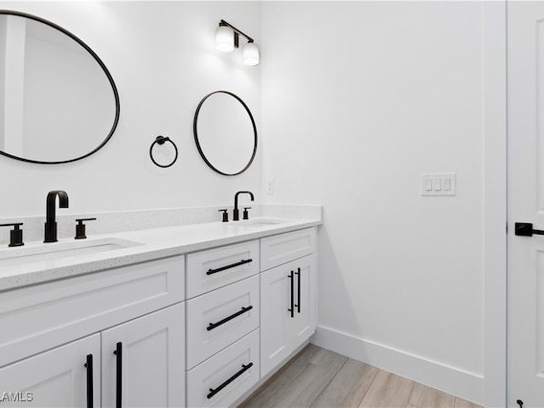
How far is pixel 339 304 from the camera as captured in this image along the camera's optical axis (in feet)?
6.77

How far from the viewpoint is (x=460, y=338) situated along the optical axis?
1648mm

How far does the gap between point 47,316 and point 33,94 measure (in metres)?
0.96

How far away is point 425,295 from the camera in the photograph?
1.75 metres

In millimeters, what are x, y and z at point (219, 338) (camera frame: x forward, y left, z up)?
(1325, 224, -578)

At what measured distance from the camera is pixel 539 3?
143 centimetres

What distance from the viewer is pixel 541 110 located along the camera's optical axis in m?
1.43

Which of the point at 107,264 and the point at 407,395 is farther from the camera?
the point at 407,395

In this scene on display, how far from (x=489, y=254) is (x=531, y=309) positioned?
0.30 meters

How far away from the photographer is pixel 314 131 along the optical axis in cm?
215

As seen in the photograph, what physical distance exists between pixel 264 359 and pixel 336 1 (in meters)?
2.25

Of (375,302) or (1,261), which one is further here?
(375,302)

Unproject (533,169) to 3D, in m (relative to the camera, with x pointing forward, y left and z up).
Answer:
(1.45, -1.23, 0.16)

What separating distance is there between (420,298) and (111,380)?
1.58m

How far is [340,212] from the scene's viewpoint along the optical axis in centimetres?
205

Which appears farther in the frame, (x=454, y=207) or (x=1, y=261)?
(x=454, y=207)

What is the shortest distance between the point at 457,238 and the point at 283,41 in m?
1.80

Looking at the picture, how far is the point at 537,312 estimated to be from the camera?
1455mm

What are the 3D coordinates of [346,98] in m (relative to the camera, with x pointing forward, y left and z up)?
(2.02, -0.49, 0.69)

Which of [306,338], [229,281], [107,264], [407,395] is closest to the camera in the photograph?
[107,264]

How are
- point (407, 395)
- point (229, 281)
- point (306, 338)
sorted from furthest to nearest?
point (306, 338), point (407, 395), point (229, 281)

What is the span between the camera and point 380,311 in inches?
75.1

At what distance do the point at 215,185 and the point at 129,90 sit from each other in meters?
0.76
